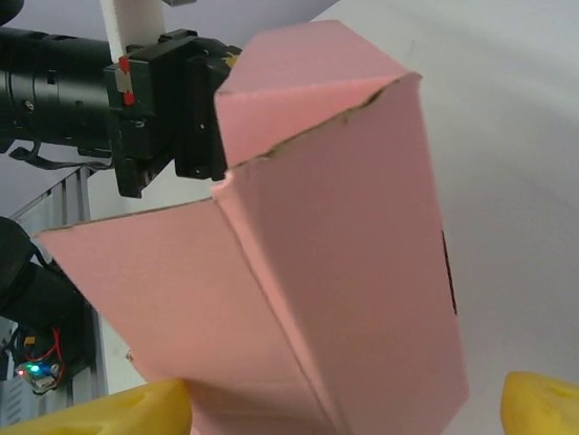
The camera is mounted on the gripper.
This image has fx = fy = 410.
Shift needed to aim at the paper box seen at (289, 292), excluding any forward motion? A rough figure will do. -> left by 10 mm, then up by 32 mm
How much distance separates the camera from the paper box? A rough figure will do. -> 74 mm
